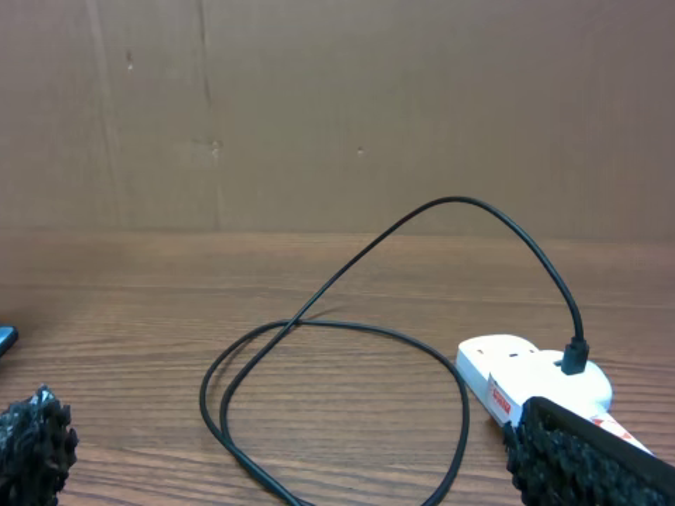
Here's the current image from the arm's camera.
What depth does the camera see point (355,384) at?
Around 36.5 centimetres
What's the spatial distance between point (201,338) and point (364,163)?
Around 31.3 centimetres
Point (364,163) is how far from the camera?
Around 59.8 centimetres
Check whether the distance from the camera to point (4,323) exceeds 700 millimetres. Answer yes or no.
No
